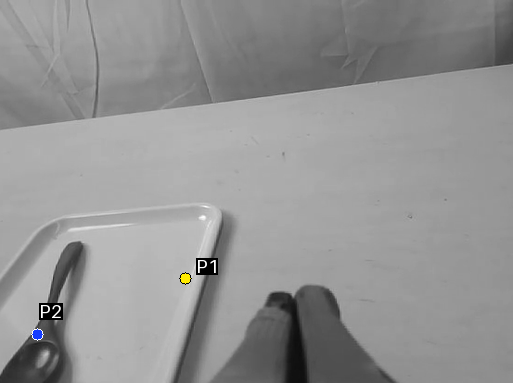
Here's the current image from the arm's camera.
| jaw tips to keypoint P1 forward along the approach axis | 22.8 cm |
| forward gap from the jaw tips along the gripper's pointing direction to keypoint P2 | 18.8 cm |
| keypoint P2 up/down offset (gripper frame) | down 13.7 cm |
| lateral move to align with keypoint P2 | left 18.7 cm |
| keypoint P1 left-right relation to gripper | left |
